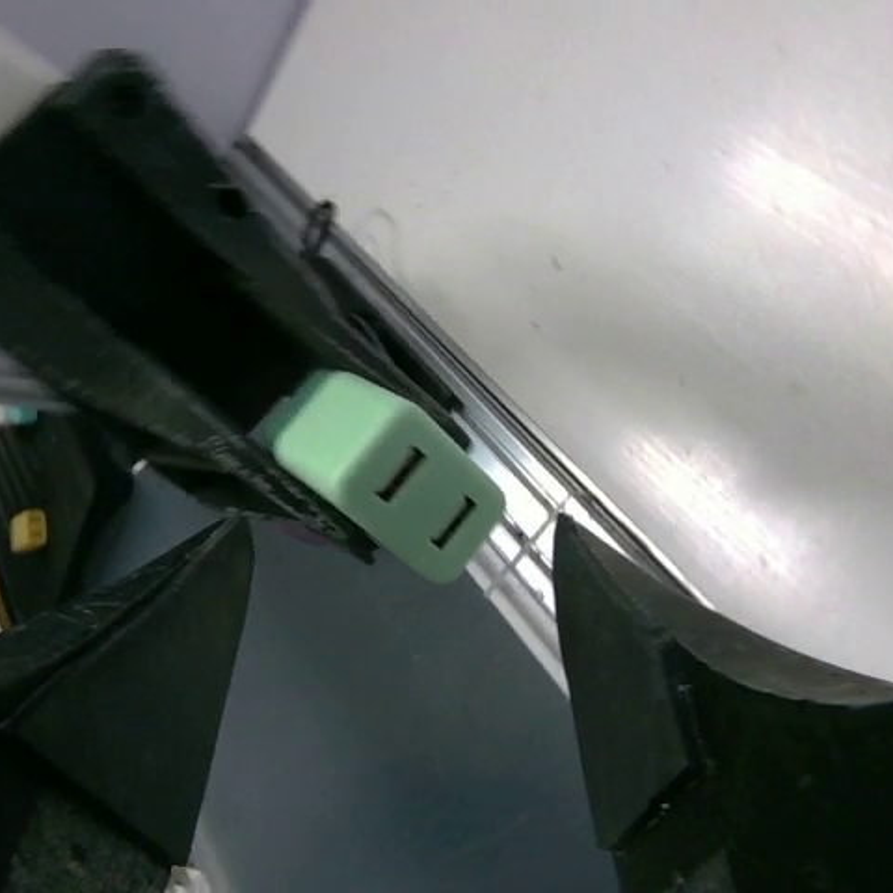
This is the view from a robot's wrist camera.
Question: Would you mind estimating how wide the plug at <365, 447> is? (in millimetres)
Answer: 26 millimetres

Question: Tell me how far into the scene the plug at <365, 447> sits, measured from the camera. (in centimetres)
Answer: 14.5 centimetres

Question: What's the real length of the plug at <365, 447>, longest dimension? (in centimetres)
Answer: 5.5 centimetres

